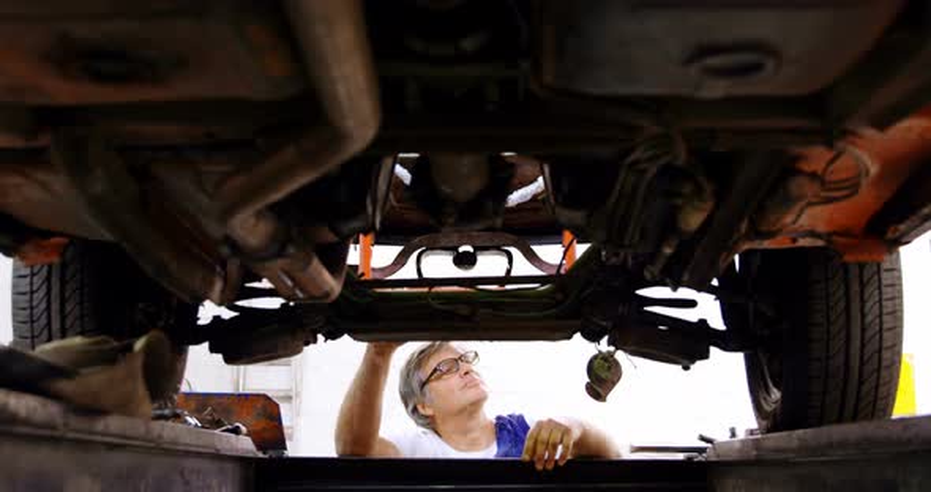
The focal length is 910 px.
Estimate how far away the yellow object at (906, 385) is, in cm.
535.5
